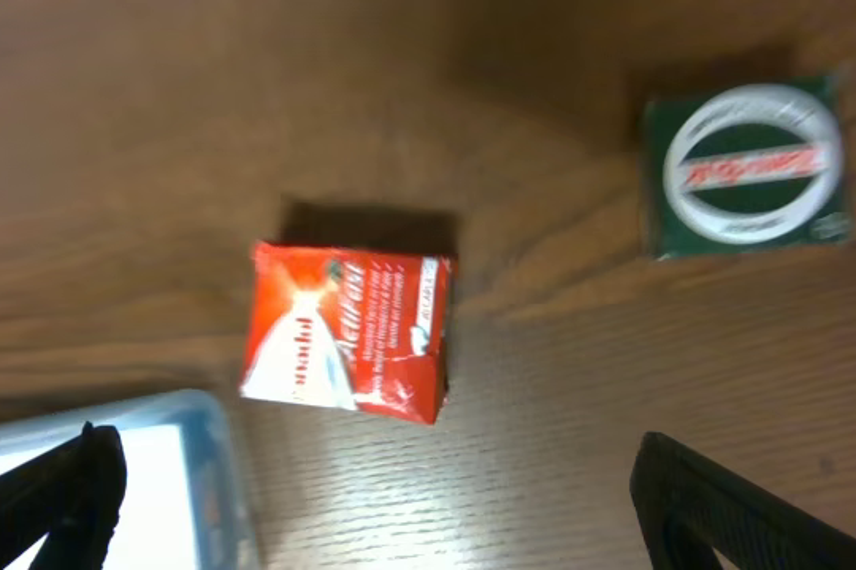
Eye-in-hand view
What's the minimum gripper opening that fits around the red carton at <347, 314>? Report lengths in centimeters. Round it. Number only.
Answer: 8
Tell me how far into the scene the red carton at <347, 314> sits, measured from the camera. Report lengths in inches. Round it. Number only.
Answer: 8
